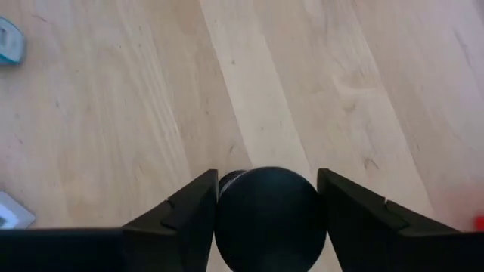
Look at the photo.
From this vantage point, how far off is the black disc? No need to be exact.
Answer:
9 centimetres.
